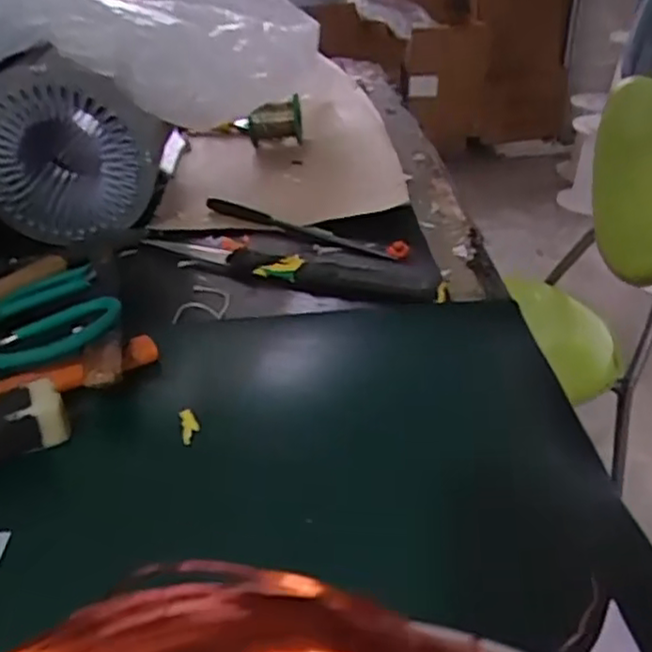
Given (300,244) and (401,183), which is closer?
(300,244)

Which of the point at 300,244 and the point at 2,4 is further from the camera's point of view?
the point at 300,244

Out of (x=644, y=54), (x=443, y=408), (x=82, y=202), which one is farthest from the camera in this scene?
(x=644, y=54)

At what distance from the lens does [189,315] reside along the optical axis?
0.51 meters

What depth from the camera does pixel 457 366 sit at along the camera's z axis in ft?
1.42

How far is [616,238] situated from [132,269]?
0.75m

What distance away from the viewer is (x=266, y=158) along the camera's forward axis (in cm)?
82.9

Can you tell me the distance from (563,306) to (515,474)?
860 mm

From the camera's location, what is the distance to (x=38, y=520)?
0.38 m

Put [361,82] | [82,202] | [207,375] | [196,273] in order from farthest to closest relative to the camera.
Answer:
[361,82], [82,202], [196,273], [207,375]

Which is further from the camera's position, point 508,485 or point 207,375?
point 207,375

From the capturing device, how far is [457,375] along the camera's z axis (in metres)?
0.43

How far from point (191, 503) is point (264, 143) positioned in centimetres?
55.3

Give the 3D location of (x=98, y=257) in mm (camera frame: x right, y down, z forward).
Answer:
(-191, -57, 576)

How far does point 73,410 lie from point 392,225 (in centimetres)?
31.7

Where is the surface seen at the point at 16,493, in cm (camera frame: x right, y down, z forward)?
(-17.1, 9.3, 37.9)

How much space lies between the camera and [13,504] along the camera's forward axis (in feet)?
1.24

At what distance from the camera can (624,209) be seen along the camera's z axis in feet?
3.33

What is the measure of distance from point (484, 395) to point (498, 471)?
0.05m

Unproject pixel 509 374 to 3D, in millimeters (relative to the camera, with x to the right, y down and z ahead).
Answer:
(112, 30, 421)

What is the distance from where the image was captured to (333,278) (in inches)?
21.17

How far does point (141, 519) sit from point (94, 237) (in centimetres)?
32.4

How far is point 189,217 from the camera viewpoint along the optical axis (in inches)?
26.34
